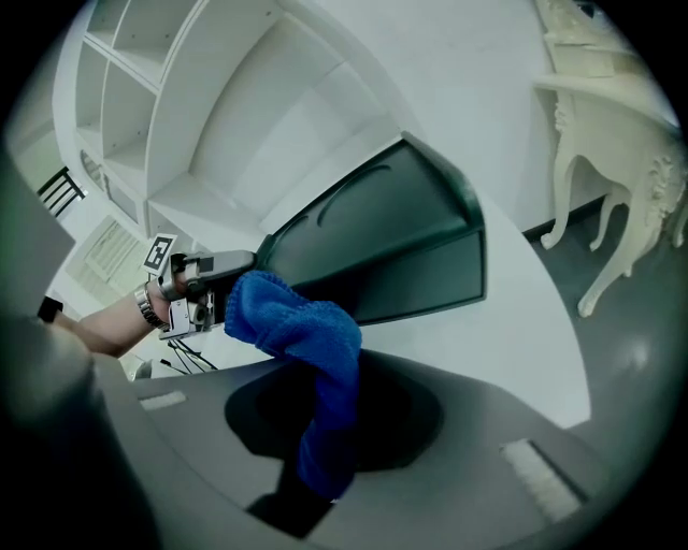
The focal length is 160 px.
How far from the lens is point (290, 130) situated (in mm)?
412

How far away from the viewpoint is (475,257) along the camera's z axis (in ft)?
0.21

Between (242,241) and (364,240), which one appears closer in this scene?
(364,240)

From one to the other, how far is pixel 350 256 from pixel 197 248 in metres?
0.76

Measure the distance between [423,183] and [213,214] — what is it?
77.9cm

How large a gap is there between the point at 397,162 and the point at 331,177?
1.484 ft

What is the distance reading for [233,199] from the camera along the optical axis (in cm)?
63.2

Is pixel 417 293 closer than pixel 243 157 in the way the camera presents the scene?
Yes

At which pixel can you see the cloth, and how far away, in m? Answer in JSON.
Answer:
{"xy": [305, 328], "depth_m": 0.083}

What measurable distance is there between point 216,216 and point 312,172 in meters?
0.45

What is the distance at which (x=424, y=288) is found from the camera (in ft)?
0.29

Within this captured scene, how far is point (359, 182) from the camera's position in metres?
0.14

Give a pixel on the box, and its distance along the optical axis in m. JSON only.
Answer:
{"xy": [388, 241], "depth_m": 0.074}

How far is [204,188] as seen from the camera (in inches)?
21.30

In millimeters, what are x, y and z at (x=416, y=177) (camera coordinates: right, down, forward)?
(44, -56, 85)

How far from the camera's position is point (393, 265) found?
0.08 metres

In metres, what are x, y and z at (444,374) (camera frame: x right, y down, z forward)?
(0.048, 0.048, 0.061)

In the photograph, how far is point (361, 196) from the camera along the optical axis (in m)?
0.12

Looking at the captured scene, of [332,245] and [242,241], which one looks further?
[242,241]
